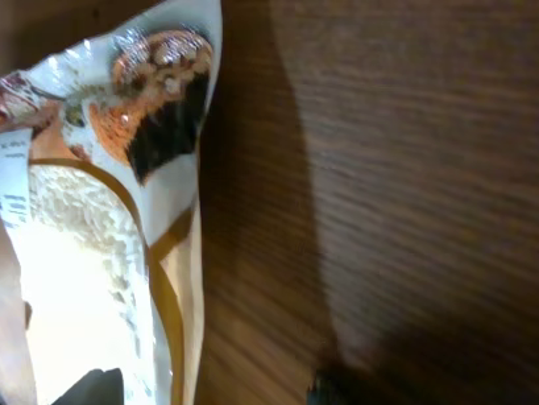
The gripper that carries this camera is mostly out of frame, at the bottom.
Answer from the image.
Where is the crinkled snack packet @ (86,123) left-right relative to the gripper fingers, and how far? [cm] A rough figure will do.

left: 3

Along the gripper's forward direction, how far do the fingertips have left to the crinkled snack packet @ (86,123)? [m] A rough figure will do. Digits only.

0.04

